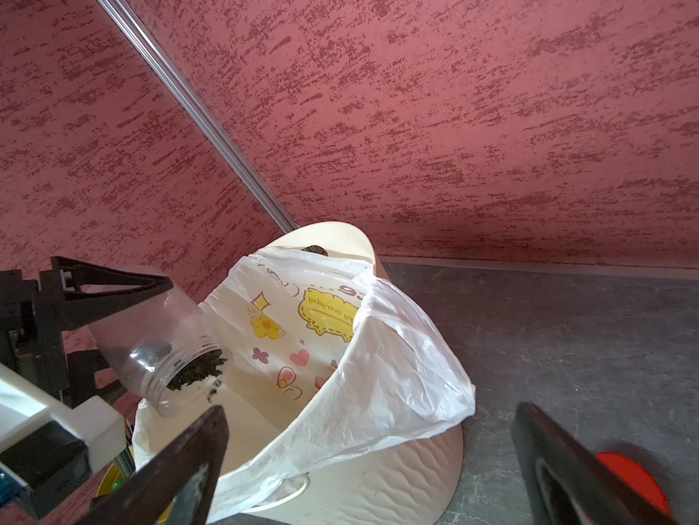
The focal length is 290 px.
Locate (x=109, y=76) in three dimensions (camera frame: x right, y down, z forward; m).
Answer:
(-0.493, -0.359, 0.633)

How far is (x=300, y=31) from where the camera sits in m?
0.45

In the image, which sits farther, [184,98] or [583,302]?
[184,98]

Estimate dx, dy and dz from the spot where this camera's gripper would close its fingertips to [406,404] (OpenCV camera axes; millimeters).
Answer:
(33, 42, 105)

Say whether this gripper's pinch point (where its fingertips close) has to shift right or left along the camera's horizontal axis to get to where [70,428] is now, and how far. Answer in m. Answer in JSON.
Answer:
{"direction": "left", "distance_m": 0.163}

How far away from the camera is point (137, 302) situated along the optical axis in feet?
0.81

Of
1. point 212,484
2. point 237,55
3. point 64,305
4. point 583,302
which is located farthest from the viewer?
point 237,55

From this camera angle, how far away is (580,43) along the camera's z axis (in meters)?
0.28

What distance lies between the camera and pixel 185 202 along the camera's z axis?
0.74 metres

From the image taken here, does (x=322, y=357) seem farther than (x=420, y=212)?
No

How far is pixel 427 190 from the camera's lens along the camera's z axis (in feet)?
1.76

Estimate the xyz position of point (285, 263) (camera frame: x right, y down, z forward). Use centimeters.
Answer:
(-7.9, 0.1, 37.7)

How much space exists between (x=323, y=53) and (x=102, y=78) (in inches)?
19.55

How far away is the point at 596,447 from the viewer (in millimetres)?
315

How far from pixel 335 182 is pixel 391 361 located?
0.53m

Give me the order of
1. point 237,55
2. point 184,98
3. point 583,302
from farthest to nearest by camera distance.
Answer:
point 184,98 > point 237,55 > point 583,302

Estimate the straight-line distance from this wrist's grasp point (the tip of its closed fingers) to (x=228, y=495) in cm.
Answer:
14.5

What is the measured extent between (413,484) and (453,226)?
0.42 meters

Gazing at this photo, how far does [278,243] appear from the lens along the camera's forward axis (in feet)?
1.28

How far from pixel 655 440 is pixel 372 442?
329mm

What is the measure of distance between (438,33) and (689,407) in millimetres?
480

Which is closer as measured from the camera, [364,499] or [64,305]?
[64,305]

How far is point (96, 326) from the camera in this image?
238 millimetres

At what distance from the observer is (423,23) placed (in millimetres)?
349

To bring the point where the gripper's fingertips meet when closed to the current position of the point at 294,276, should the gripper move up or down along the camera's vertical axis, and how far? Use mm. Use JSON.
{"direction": "up", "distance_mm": 33}

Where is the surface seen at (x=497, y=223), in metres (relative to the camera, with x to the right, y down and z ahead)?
(0.264, -0.065, 0.505)

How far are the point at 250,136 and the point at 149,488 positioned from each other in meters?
0.76
